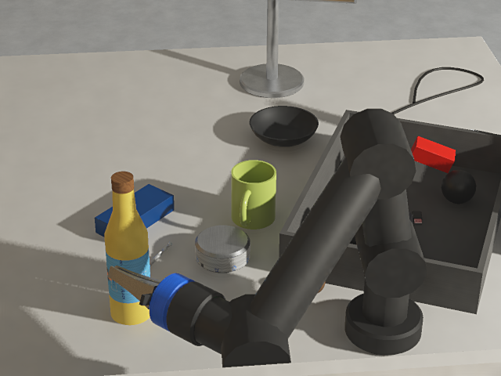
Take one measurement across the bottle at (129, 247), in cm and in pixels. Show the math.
Actual size: about 5.8 cm
Endpoints: (106, 249), (148, 246)
Size in the image = sqrt((148 - 106)^2 + (249 - 246)^2) = 42 px
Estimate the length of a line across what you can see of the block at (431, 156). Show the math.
Actual size: about 4.0 cm
Endpoints: (428, 165), (437, 143)
Size in the image = sqrt((437 - 428)^2 + (165 - 143)^2) = 24 px
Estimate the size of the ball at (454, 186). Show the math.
Actual size: about 5.4 cm
Endpoints: (441, 186), (475, 186)
Size in the image = 475 - 441 = 34 px
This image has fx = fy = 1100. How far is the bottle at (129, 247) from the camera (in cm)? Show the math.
Distance from the camera = focal length * actual size / size in the image = 1100 * 5.8 / 42 = 151.9 cm
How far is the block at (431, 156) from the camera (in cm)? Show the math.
Distance from the camera = focal length * actual size / size in the image = 1100 * 4.0 / 24 = 183.3 cm
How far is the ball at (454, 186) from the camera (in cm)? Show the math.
Distance from the camera = focal length * actual size / size in the image = 1100 * 5.4 / 34 = 174.7 cm
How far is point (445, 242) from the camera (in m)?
1.739
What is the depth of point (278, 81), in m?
2.171
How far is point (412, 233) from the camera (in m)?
1.481
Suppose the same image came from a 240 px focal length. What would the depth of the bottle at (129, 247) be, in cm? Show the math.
Distance from the camera = focal length * actual size / size in the image = 240 * 5.8 / 42 = 33.1 cm
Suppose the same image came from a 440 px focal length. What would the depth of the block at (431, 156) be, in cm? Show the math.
Distance from the camera = focal length * actual size / size in the image = 440 * 4.0 / 24 = 73.3 cm
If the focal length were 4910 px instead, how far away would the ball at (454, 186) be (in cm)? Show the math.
Distance from the camera = focal length * actual size / size in the image = 4910 * 5.4 / 34 = 779.8 cm
